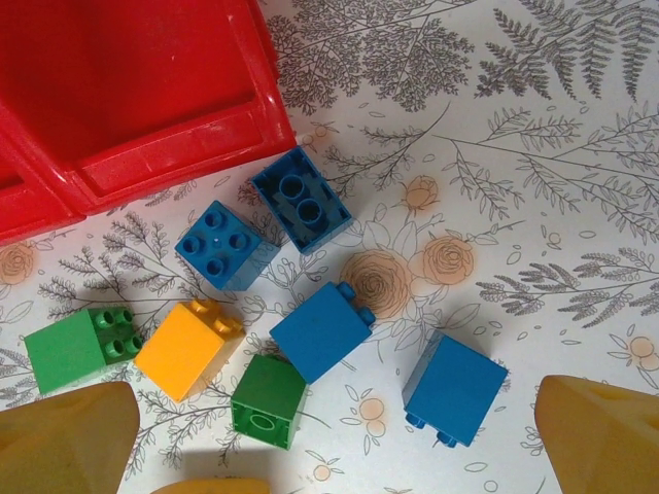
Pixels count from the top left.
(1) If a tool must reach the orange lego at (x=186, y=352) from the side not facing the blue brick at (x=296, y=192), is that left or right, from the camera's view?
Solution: left
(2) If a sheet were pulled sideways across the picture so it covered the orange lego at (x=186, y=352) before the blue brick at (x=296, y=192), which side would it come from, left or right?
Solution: left
